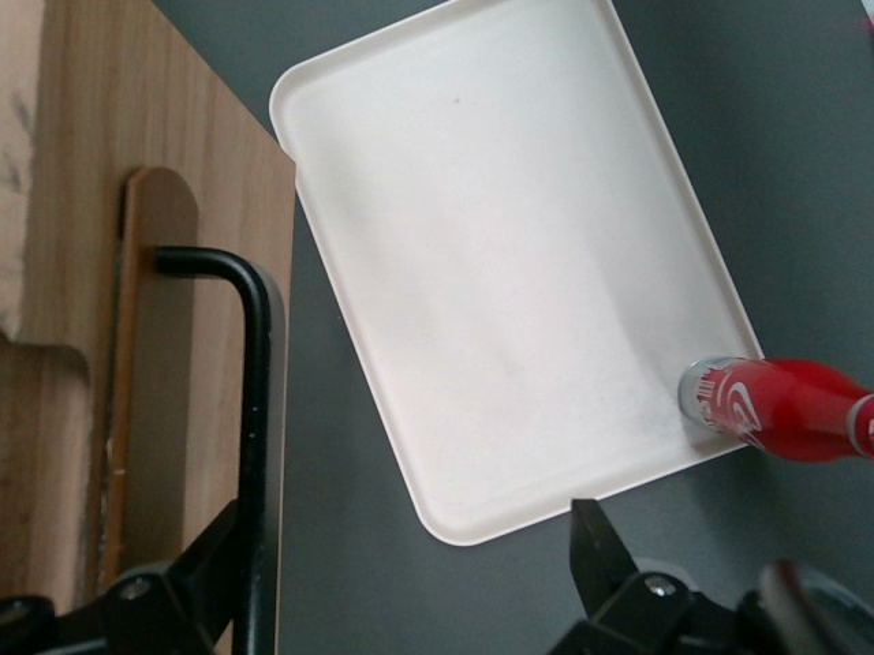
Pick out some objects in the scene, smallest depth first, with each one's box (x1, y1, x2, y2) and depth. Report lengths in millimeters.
1. red bottle: [679, 358, 874, 461]; 252 mm
2. white plastic tray: [270, 0, 759, 544]; 397 mm

